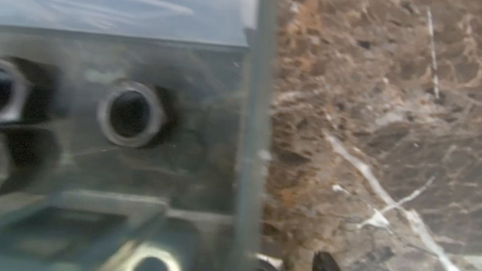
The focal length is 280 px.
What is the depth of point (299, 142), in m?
0.105
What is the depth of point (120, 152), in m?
0.105
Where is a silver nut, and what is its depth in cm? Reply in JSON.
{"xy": [11, 90], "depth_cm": 9.7}
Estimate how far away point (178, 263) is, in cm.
9.6
